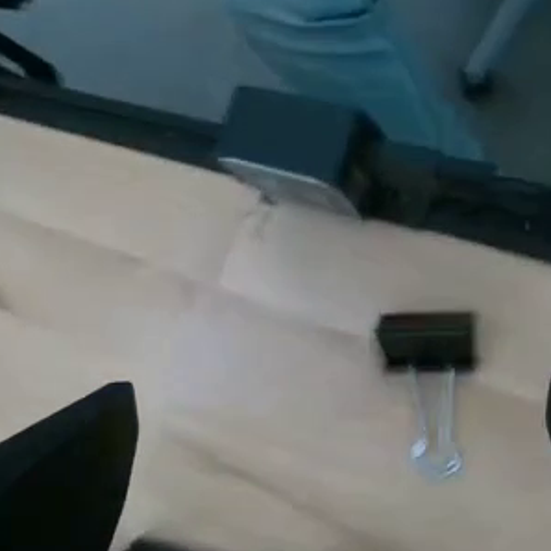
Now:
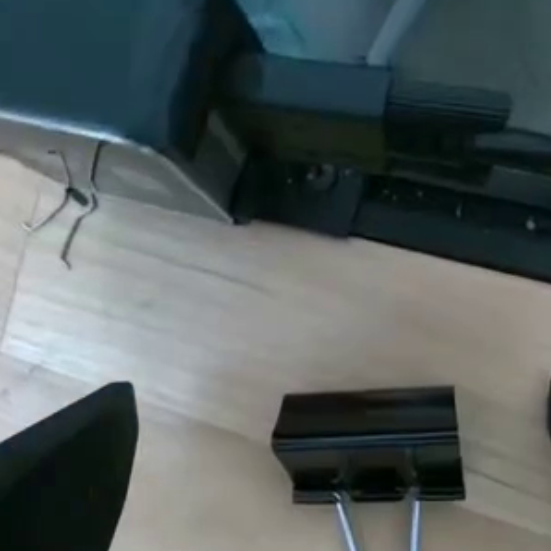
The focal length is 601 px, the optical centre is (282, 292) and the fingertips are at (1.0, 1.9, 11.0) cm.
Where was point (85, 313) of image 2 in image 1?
[269, 266]
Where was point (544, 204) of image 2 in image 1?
[533, 215]
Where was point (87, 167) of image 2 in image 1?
[287, 189]
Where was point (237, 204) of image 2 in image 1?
[363, 209]
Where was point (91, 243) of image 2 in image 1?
[273, 226]
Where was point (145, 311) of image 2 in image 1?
[303, 266]
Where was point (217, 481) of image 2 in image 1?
[338, 361]
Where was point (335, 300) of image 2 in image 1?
[411, 262]
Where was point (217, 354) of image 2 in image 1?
[343, 290]
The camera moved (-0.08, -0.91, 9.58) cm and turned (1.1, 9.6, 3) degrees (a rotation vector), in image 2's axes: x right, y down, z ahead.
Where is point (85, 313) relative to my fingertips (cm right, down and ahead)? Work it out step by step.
Same point in image 1: (269, 266)
Lens distortion: small
Without the rotation = (269, 266) rotated by (-1.1, -9.6, -3) degrees = (166, 281)
Shift in x = 166 - 85 = 81 px
Pixels from centre = 166 - 282 = -116 px
Depth = (focal length * move right - pixels from centre * move ahead) / shift = (601 * (-0.08) - (-116) * 9.58) / 81 = (-48.08 - (-1111.28)) / 81 = 1063.2 / 81 = 13.1 cm
Right of the camera = (x - centre x) * depth / focal length = (85 - 282) * 13.1 / 601 = -4.3 cm
Down from the camera = (y - centre y) * depth / focal length = (313 - 292) * 13.1 / 601 = 0.5 cm
From the fingertips = (right, down, depth) - fingertips = (-4.3, 0.5, 13.1) - (1.0, 1.9, 11.0) = (-5.3, -1.4, 2.1) cm
Between the fingers? no
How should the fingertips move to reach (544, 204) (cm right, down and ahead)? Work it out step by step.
Same point in image 1: (533, 215)
Lens distortion: small
Without the rotation = (533, 215) rotated by (-1.1, -9.6, -3) degrees = (417, 221)
Shift in x = 417 - 544 = -127 px
Pixels from centre = 417 - 282 = 135 px
Depth = (focal length * move right - pixels from centre * move ahead) / shift = (601 * (-0.08) - 135 * 9.58) / (-127) = (-48.08 - 1293.3) / (-127) = -1341.38 / (-127) = 10.6 cm
Right of the camera = (x - centre x) * depth / focal length = (544 - 282) * 10.6 / 601 = 4.6 cm
Down from the camera = (y - centre y) * depth / focal length = (204 - 292) * 10.6 / 601 = -1.6 cm
From the fingertips = (right, down, depth) - fingertips = (4.6, -1.6, 10.6) - (1.0, 1.9, 11.0) = (3.6, -3.5, -0.4) cm
Between the fingers? no
